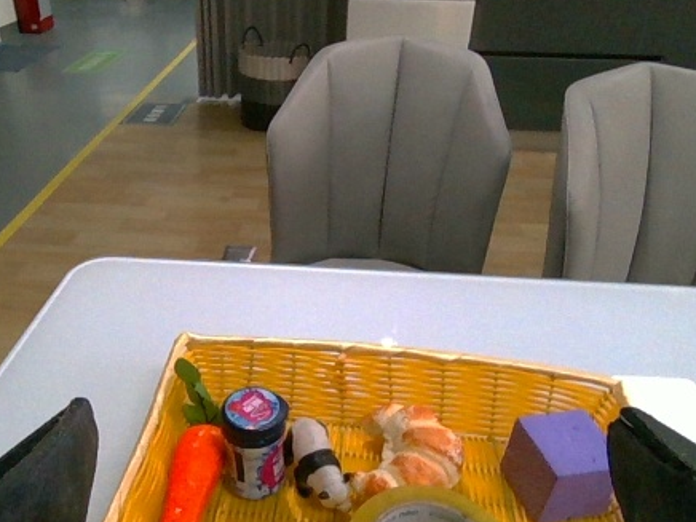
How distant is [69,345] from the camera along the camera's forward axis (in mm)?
661

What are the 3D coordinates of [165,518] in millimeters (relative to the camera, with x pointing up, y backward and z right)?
(-180, -427, -128)

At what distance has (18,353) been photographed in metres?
0.644

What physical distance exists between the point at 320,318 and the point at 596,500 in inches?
13.89

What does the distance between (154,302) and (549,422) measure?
1.520 ft

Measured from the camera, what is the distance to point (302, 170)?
1.105 metres

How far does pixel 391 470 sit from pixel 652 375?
34.3 centimetres

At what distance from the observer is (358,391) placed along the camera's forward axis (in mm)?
557

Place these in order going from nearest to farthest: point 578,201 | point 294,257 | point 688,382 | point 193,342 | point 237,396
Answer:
1. point 237,396
2. point 193,342
3. point 688,382
4. point 578,201
5. point 294,257

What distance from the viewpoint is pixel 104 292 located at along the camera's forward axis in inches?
29.78

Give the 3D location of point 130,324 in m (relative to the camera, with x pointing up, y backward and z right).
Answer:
(-0.072, -0.700, -0.247)

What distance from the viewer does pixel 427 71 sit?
105.7 centimetres

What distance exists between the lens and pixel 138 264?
81.9 cm

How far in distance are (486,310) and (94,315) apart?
0.461m

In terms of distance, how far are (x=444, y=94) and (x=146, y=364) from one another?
26.24 inches

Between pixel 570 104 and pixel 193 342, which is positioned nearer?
pixel 193 342

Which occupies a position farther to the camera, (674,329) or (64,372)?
(674,329)

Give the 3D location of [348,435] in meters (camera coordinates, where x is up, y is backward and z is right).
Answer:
(-0.152, -0.552, 0.000)

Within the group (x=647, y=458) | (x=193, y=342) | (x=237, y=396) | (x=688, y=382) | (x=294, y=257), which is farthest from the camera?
(x=294, y=257)

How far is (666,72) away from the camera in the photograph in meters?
1.059

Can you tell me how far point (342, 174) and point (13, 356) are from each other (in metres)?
0.650

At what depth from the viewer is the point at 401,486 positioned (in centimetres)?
46.2

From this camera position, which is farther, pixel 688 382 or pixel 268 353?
pixel 688 382
